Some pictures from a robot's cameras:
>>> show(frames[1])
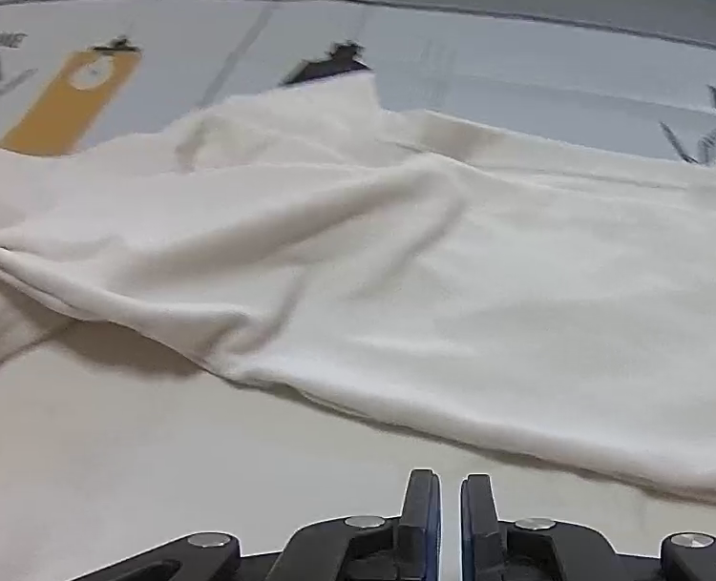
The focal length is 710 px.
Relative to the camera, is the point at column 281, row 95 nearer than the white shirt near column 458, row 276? no
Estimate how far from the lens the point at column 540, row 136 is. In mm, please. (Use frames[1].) approx. 372 mm
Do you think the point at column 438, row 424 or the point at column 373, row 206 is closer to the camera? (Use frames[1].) the point at column 438, row 424
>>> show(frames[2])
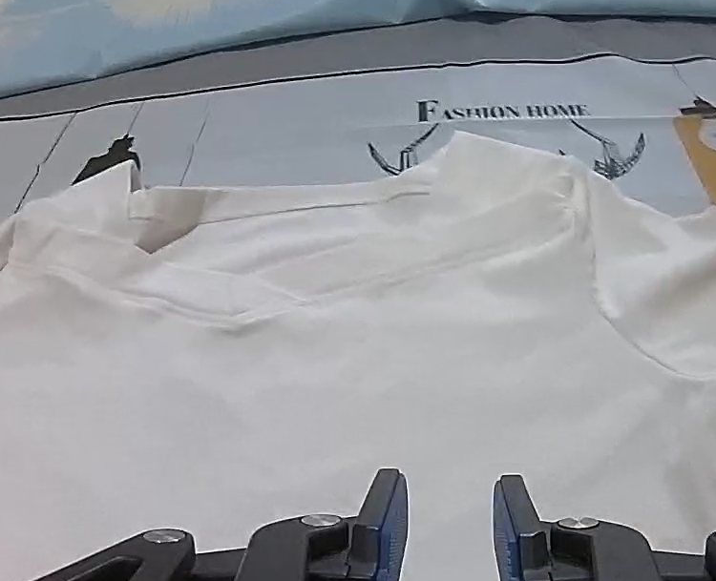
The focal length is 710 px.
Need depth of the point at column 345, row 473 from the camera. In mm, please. approx. 311 mm
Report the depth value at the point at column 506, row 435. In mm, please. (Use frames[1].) approx. 257 mm
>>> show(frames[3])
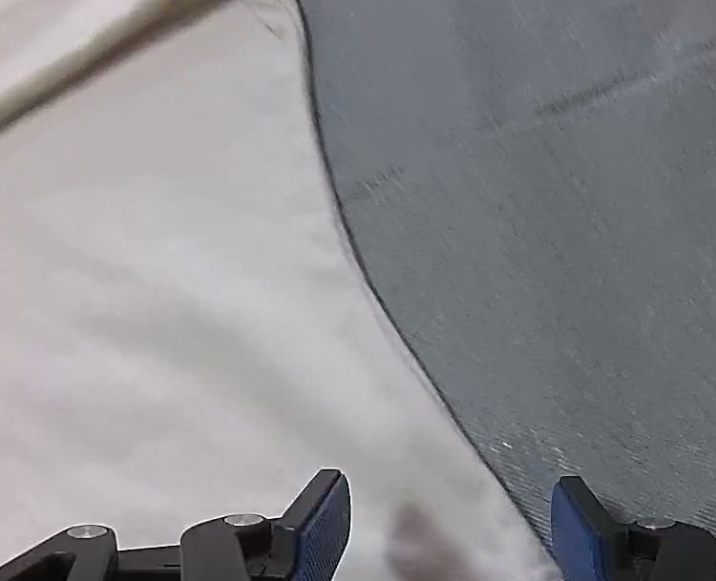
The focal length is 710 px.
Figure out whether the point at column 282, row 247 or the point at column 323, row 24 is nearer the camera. the point at column 282, row 247
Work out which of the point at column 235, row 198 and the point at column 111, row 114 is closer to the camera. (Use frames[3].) the point at column 235, row 198
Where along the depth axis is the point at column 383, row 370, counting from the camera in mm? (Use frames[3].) approx. 214 mm
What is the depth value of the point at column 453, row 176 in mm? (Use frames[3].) approx. 243 mm
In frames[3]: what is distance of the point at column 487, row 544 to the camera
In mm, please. approx. 179 mm
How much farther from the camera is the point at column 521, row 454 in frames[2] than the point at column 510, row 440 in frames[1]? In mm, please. 49 mm
